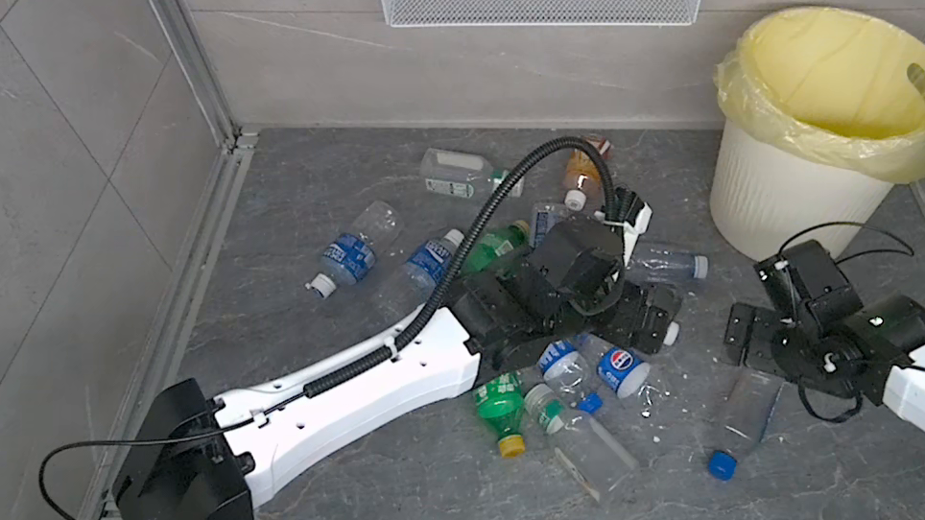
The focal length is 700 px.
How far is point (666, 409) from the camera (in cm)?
89.5
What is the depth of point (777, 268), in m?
0.65
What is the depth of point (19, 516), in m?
0.78
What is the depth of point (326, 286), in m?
0.98
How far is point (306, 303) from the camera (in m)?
1.01
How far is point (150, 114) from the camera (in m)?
1.02
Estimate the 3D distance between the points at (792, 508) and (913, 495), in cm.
15.3
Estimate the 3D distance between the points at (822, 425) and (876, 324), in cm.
39.4
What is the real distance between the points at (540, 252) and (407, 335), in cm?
13.1
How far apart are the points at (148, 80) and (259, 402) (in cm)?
78.1
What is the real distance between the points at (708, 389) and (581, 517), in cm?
23.8
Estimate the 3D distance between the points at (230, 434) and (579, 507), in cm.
52.0
